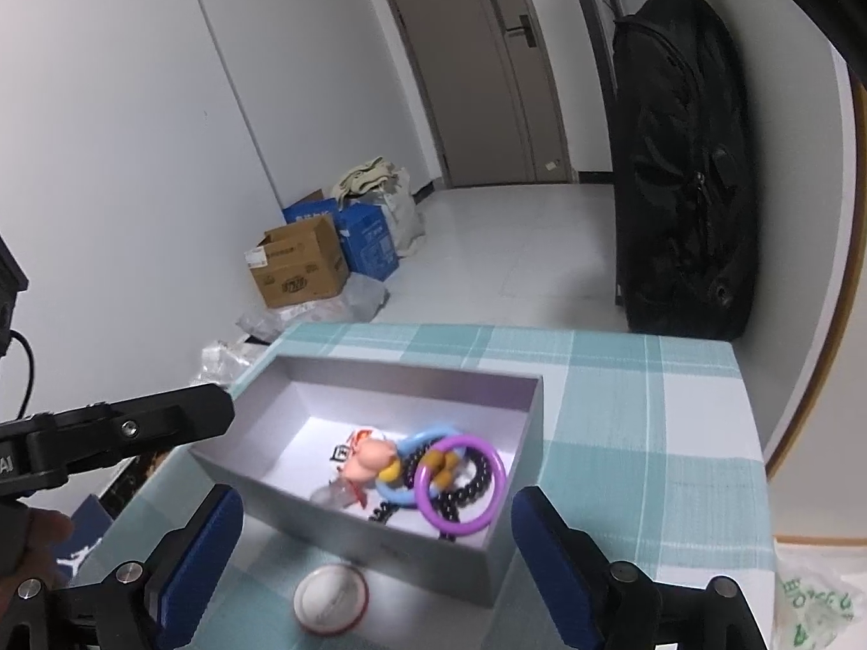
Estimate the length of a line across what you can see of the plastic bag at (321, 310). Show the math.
Real size ≈ 46.0 cm
Edges: (253, 335), (385, 288)
Size in the image = √((385 - 253)² + (335 - 288)²) = 140 px
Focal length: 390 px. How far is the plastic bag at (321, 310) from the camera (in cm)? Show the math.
Depth = focal length · real size / size in the image = 390 · 46.0 / 140 = 128.1 cm
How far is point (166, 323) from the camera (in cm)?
101.7
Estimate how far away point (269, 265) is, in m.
1.14
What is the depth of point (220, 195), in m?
1.10
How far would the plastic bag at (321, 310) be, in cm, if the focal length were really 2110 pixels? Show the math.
Depth = focal length · real size / size in the image = 2110 · 46.0 / 140 = 693.3 cm
